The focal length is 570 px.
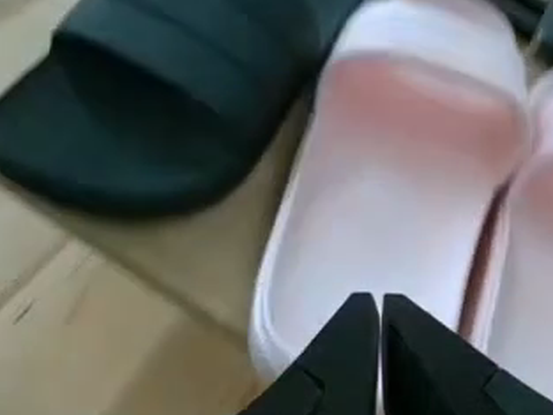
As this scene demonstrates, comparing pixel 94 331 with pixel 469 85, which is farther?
pixel 94 331

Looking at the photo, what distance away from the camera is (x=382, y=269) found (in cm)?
21.8

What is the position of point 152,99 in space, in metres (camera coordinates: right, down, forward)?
(-0.048, -0.042, 0.233)

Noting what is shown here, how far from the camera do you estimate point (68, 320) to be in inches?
14.38

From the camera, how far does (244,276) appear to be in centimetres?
24.0

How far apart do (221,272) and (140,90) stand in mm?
79

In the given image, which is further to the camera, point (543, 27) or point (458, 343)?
point (543, 27)

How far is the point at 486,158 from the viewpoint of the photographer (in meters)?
0.256

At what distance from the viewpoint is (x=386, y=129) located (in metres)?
0.254

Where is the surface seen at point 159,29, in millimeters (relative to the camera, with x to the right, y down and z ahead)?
(-45, -69, 230)

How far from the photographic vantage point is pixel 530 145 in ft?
0.805

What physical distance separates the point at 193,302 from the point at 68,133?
0.081m

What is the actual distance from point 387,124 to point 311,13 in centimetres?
5.8

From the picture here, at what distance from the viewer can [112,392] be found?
1.134 ft

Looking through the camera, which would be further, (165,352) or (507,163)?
(165,352)

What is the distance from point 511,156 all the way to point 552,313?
0.237 ft

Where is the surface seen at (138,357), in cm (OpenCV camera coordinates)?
(-8.4, 9.3, 36.1)

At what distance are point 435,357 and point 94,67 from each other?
20.3 centimetres

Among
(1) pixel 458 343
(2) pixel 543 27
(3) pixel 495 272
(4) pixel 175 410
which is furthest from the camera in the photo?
(2) pixel 543 27

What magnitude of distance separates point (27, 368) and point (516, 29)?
23.49 inches

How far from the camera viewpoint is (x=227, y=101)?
0.733 ft

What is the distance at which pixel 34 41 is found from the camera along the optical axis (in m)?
0.287

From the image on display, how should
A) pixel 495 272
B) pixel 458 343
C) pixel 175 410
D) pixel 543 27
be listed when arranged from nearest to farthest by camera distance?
1. pixel 458 343
2. pixel 495 272
3. pixel 175 410
4. pixel 543 27
